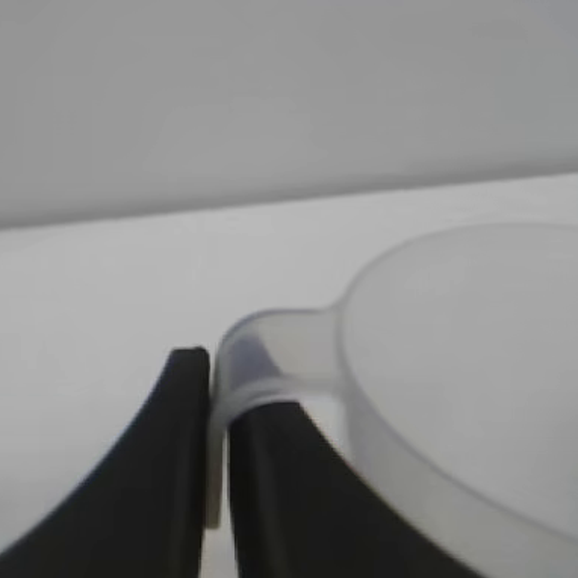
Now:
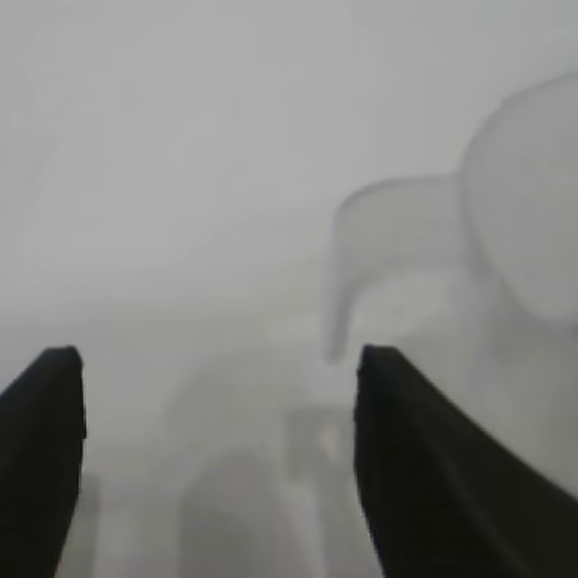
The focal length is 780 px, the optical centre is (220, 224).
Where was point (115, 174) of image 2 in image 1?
hidden
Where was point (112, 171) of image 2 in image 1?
hidden
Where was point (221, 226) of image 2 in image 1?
hidden
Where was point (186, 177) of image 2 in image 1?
hidden
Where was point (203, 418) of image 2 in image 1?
out of view
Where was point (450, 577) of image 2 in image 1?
on the gripper
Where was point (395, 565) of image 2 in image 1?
on the gripper
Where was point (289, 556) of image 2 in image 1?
out of view
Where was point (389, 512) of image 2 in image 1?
on the gripper
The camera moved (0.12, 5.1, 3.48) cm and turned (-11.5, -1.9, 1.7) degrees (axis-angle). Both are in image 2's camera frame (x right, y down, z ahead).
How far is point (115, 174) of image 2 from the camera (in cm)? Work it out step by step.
Same point in image 1: hidden, so can't triangulate
Estimated depth: about 23.4 cm
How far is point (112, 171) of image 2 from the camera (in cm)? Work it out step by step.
Same point in image 1: hidden, so can't triangulate
Estimated depth: about 23.5 cm
